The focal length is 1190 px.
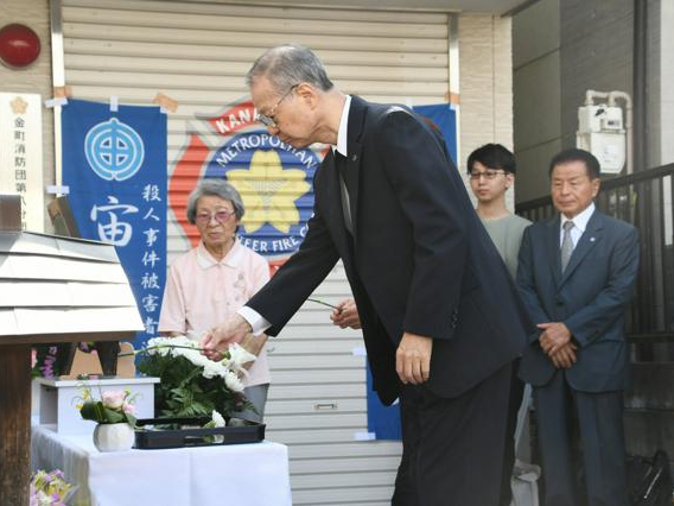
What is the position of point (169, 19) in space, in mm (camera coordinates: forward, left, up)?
(8919, 1262, 1752)

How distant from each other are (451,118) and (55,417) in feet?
14.7

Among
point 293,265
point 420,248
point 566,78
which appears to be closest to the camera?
point 420,248

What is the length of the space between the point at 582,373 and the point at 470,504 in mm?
3903

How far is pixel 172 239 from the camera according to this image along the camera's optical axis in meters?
8.81

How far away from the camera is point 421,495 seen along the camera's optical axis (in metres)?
4.38

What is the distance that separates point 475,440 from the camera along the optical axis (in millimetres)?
4374

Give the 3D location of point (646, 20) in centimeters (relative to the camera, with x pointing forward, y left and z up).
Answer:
(1002, -262, 197)

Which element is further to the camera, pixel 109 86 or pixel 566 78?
pixel 566 78

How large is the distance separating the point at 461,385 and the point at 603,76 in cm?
703

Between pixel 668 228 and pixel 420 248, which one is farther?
pixel 668 228

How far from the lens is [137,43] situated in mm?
8851

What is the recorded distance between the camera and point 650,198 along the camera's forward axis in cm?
899

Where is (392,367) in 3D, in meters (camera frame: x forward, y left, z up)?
(4.74, -0.22, -0.46)

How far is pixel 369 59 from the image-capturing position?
920cm

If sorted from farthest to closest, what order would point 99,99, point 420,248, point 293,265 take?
point 99,99
point 293,265
point 420,248

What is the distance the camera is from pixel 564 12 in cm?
1149

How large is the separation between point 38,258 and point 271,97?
4.86 ft

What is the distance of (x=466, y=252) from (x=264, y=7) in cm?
521

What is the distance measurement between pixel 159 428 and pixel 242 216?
366 cm

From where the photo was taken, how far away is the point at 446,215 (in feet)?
13.9

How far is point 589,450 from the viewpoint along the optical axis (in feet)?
26.3

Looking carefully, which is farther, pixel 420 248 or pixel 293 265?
pixel 293 265
